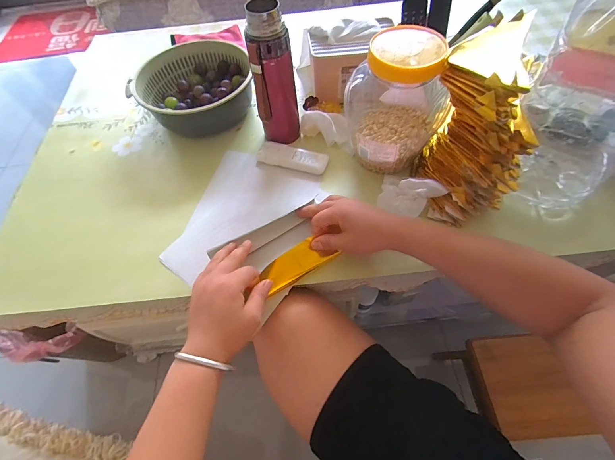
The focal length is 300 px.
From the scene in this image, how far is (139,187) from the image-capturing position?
0.542 m

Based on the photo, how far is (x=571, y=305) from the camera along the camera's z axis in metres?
0.293

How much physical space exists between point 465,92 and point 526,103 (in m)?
0.208

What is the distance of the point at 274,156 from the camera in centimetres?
54.1

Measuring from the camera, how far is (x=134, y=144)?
59.9 centimetres

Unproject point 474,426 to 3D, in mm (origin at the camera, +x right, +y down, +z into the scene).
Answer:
(230, 271, 418)

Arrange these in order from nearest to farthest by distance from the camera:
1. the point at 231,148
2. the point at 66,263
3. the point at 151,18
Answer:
the point at 66,263 → the point at 231,148 → the point at 151,18

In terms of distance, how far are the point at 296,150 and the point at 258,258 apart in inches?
8.47

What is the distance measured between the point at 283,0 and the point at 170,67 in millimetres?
709

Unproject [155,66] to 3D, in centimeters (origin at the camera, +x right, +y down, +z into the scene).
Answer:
(-32.4, -34.8, 64.8)

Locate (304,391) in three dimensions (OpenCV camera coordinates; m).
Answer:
(-0.004, 0.209, 0.391)

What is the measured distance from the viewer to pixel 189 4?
113.9 cm

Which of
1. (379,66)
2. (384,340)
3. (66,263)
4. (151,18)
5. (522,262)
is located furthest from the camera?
(151,18)

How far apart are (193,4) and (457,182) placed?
4.012ft

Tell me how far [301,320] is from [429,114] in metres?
0.385

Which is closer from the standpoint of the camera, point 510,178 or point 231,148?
point 510,178

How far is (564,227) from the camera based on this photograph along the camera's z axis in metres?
0.455

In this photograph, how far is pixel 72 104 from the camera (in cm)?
67.7

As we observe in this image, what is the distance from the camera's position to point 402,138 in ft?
1.594

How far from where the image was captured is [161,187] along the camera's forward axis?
54.3cm

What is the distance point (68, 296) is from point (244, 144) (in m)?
0.374

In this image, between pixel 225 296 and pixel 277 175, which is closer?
pixel 225 296
